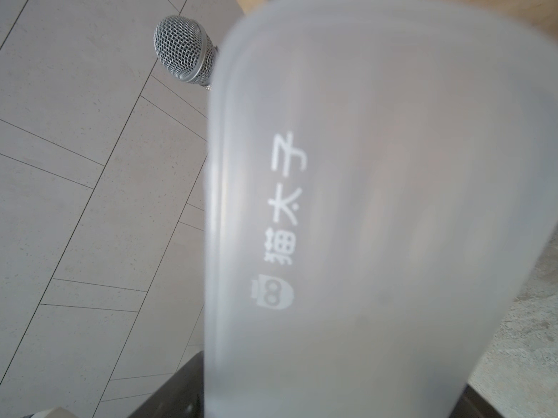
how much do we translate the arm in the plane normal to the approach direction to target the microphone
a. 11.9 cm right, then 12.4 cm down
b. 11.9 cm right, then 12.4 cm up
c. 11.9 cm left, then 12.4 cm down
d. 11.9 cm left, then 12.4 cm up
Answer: d.
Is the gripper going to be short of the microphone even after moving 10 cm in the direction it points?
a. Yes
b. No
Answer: a.
